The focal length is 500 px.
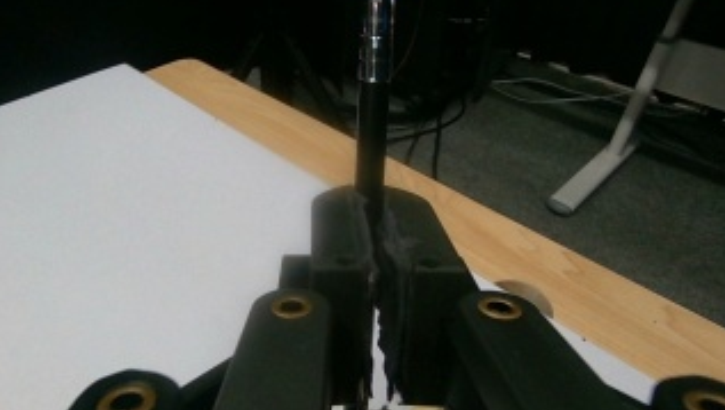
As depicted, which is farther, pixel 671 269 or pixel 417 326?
pixel 671 269

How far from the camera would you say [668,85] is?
1.484 metres

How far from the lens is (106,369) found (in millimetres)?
295

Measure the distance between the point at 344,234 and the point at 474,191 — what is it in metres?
1.499

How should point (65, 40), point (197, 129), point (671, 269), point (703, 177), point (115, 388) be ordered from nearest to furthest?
1. point (115, 388)
2. point (197, 129)
3. point (65, 40)
4. point (671, 269)
5. point (703, 177)

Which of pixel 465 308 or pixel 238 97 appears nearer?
pixel 465 308

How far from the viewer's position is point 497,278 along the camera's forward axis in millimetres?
407

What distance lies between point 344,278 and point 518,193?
5.068 ft

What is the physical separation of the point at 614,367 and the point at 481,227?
0.158 metres

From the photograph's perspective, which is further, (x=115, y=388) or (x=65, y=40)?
(x=65, y=40)

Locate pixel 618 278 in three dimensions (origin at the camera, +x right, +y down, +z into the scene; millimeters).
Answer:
(204, 59, 418)

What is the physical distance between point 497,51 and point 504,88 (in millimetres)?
176

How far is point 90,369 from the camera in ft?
0.965

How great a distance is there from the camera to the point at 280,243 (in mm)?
390

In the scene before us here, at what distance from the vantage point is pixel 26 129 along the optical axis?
19.33 inches

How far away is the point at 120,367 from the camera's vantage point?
0.297 metres

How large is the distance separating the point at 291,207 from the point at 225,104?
23.0 centimetres

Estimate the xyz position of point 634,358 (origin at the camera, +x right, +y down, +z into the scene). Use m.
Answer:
(0.186, 0.106, 0.359)

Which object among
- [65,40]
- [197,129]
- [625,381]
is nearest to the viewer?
[625,381]

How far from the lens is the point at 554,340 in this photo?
0.067 meters

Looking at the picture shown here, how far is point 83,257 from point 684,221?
62.63 inches

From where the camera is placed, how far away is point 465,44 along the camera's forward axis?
1.778m

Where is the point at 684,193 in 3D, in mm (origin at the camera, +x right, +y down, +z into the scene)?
(968, -34, 1589)
